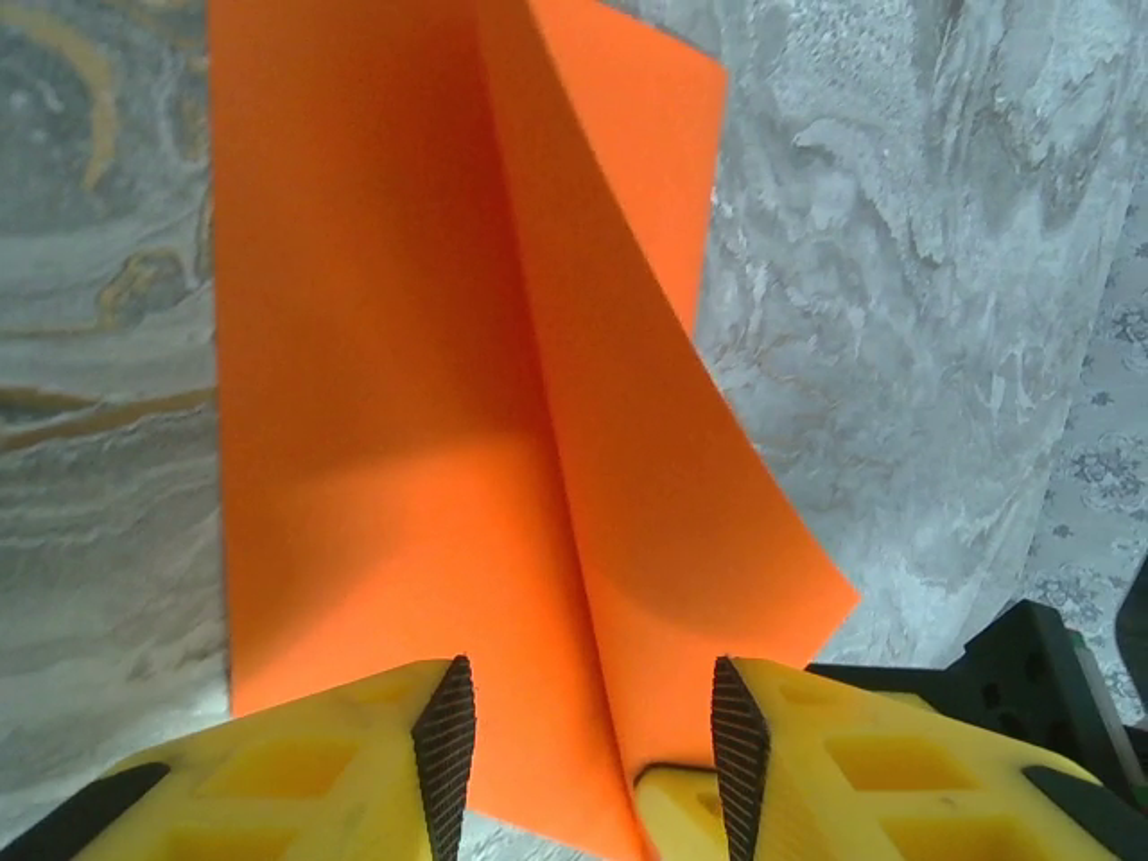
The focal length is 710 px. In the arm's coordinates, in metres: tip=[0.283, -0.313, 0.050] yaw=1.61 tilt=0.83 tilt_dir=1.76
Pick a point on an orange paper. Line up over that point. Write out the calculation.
Orange paper: pixel (488, 458)
Going straight down, the gripper lands at: (434, 595)
Offset right in the image ≈ 0.012 m
Offset up in the image ≈ 0.022 m
Image right, in the arm's axes = (cos(yaw), sin(yaw)) = (cos(1.61), sin(1.61)) = (-0.039, 0.999)
Image up, in the arm's axes = (-sin(yaw), cos(yaw)) = (-0.999, -0.039)
Move = offset right * image right + offset up * image up = 0.012 * (-0.039, 0.999) + 0.022 * (-0.999, -0.039) = (-0.022, 0.011) m
Goal = tip + move = (0.283, -0.313) + (-0.022, 0.011) = (0.261, -0.302) m
Distance to move = sqrt((-0.022)^2 + 0.011^2) = 0.025 m
Lined up before the move (within 0.02 m)? 0.025 >= 0.02, so no
